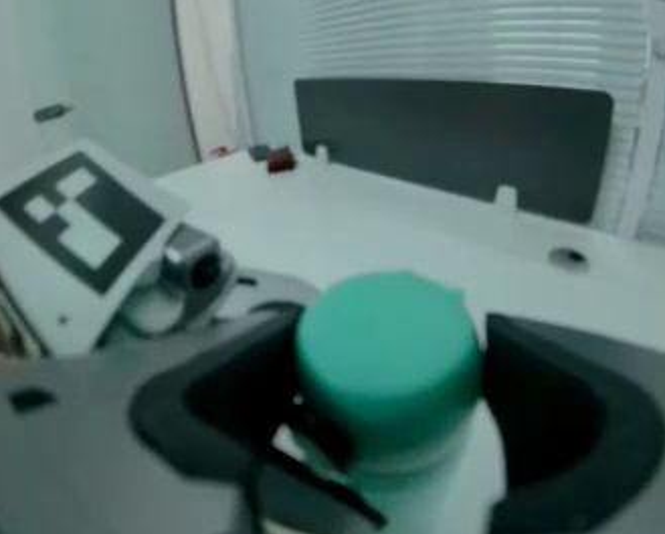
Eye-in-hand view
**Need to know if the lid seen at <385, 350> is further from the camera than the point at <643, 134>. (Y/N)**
N

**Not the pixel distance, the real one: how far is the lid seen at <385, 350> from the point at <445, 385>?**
approx. 1.7 cm

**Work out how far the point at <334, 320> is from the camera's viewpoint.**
approx. 9.0 cm

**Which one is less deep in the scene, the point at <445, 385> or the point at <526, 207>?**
the point at <445, 385>

